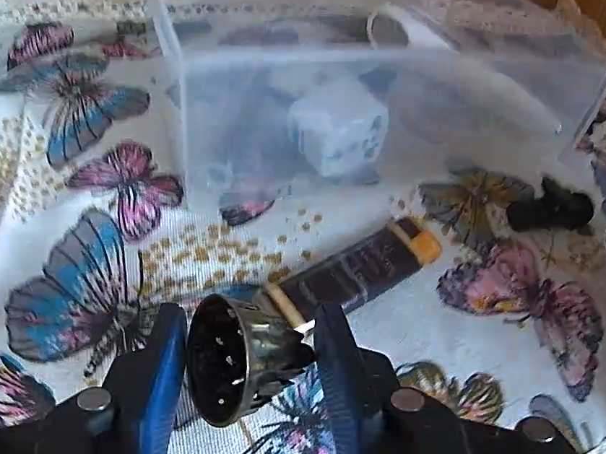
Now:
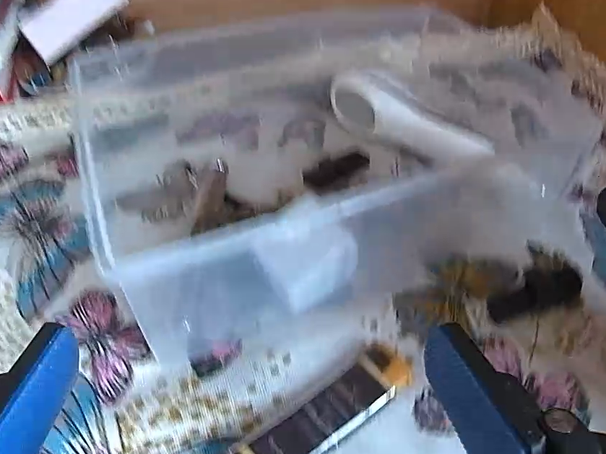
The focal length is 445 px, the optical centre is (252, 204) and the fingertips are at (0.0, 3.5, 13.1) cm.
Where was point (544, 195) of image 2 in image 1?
[559, 139]
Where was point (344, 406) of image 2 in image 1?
[375, 263]
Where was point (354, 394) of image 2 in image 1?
[385, 254]
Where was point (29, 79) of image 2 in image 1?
out of view
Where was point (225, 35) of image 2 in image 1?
out of view
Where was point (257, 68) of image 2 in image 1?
out of view
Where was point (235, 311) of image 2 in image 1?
[268, 174]
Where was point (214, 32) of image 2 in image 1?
out of view
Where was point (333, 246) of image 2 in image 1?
[365, 111]
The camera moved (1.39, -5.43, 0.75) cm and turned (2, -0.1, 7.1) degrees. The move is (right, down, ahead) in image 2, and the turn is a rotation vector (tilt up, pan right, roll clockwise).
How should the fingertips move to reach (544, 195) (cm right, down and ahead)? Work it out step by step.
In image 1: (559, 139)
Lens distortion: too large to triangulate
Depth ≈ 24.0 cm
Right of the camera ≈ 18.7 cm
Down from the camera ≈ -0.6 cm
From the fingertips = (right, down, depth) − fingertips = (18.7, -0.6, 24.0) − (0.0, 3.5, 13.1) = (18.7, -4.1, 10.9) cm
Between the fingers? no
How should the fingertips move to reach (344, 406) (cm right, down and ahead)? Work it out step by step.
In image 1: (375, 263)
Lens distortion: too large to triangulate
Depth ≈ 15.2 cm
Right of the camera ≈ 3.5 cm
Down from the camera ≈ 7.6 cm
From the fingertips = (right, down, depth) − fingertips = (3.5, 7.6, 15.2) − (0.0, 3.5, 13.1) = (3.5, 4.1, 2.1) cm
Between the fingers? no
